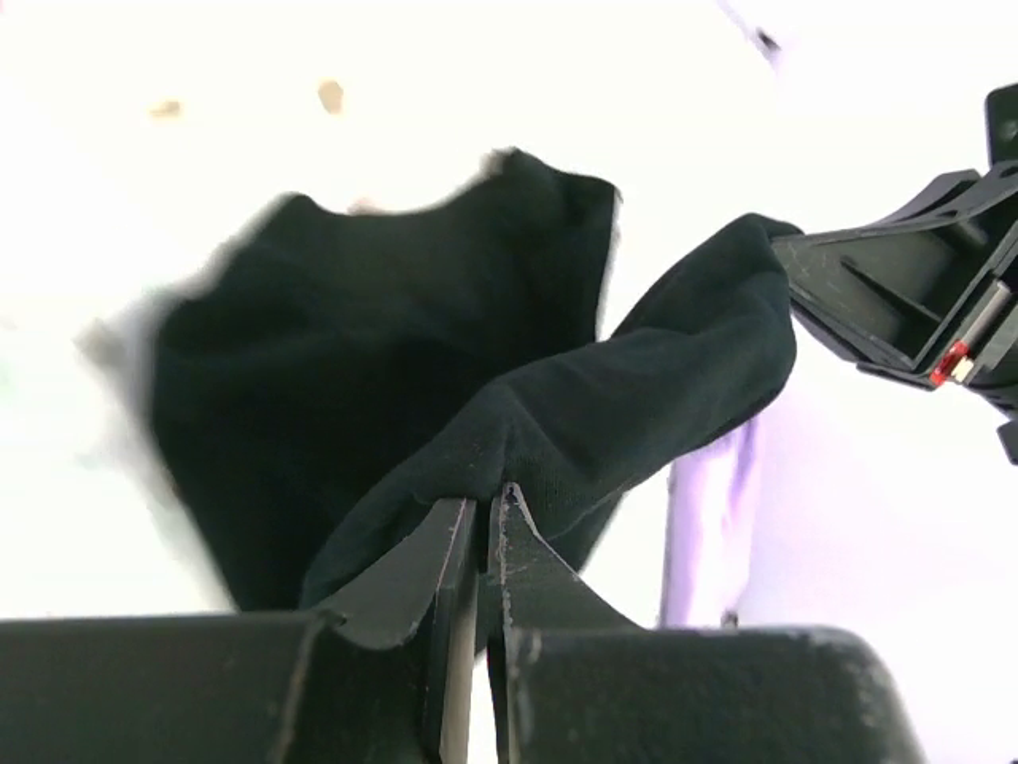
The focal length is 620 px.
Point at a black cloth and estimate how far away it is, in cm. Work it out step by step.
Location: (373, 366)
Edge pixels: (151, 415), (789, 324)
Size in the image = √((789 - 151)² + (415 - 324)²) = 644 px
True size ≈ 21.8 cm
Distance from the camera = focal length · true size / size in the image = 620 · 21.8 / 644 = 21.0 cm
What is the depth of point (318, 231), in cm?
21.2
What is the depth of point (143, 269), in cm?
17.3
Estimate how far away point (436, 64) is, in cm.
25.5
